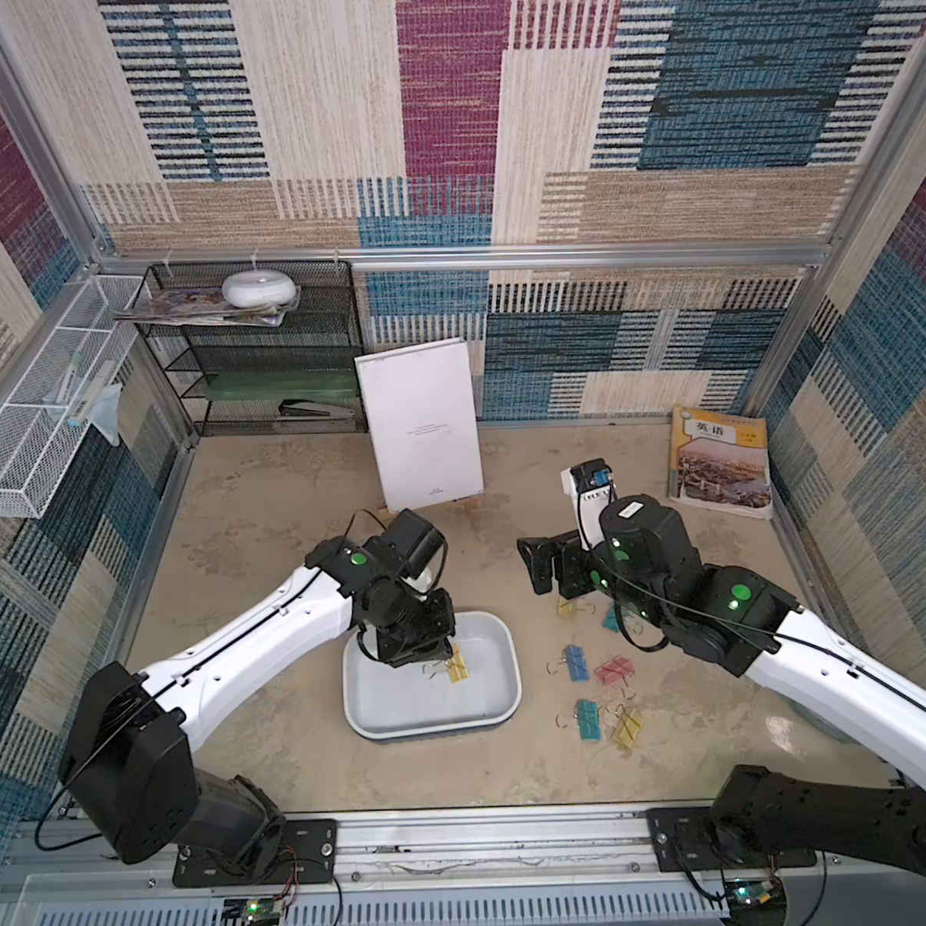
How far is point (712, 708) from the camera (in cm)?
86.8
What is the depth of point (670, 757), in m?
0.823
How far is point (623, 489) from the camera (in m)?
1.130
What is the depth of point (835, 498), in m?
1.000
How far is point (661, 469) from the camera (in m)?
1.142
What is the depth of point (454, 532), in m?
1.063
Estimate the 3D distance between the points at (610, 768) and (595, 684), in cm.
11.7
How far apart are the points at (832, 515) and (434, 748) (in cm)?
77.1
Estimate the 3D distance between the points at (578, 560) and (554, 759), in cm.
36.1
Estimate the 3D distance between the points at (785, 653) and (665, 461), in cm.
73.3
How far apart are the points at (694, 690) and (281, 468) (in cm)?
83.1
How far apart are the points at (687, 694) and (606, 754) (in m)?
0.161
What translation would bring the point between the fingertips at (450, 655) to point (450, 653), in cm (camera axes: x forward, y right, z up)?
-1.4, 0.0, 0.7
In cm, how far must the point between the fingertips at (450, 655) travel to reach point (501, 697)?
13.7
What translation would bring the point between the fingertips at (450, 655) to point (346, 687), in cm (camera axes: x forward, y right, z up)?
2.5, -14.3, -5.1
